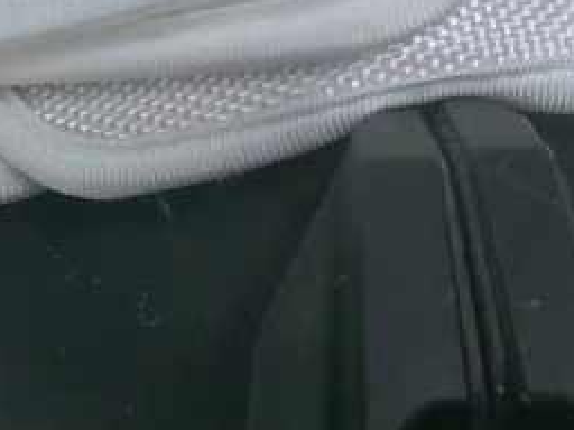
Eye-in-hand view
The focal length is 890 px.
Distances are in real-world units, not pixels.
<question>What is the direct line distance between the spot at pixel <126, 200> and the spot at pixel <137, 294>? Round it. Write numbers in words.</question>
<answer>one centimetre</answer>
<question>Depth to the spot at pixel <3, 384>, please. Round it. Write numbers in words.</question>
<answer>ten centimetres</answer>
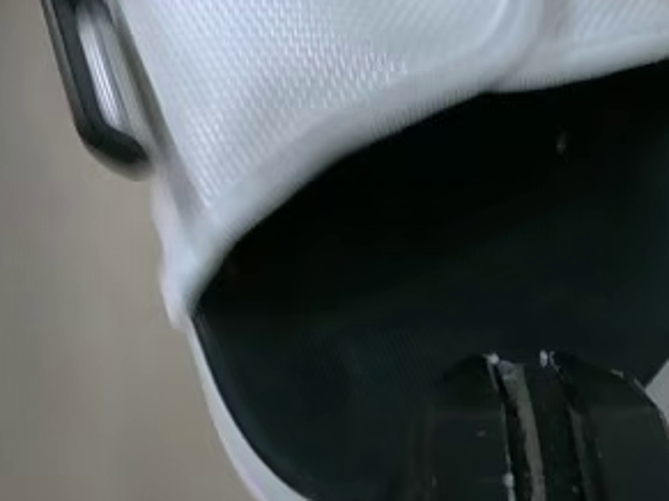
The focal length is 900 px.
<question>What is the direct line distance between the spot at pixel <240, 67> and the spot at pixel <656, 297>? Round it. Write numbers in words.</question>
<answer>six centimetres</answer>
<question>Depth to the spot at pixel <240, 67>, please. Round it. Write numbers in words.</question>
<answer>twelve centimetres</answer>
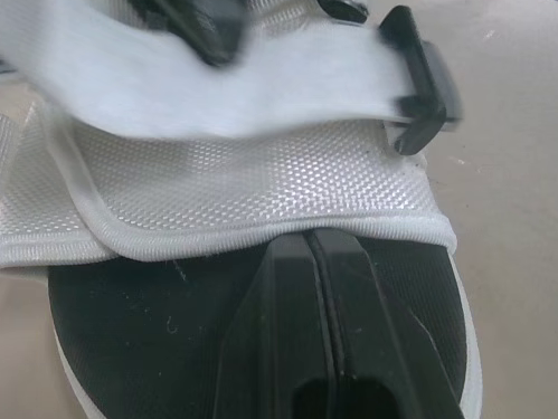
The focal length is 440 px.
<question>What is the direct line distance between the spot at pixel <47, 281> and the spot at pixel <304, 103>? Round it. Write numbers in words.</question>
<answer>eight centimetres</answer>
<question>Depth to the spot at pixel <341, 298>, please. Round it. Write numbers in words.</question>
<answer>seven centimetres</answer>
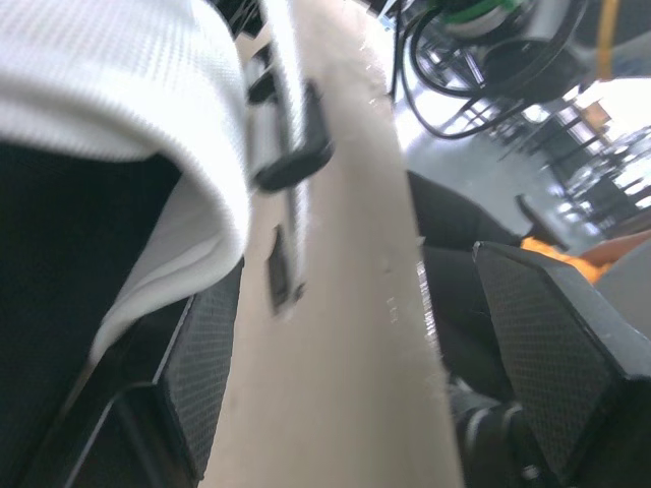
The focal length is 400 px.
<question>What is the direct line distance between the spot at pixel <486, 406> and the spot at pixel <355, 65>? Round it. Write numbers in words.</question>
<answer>twenty-nine centimetres</answer>
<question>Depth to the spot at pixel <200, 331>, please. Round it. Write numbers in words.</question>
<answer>seven centimetres</answer>
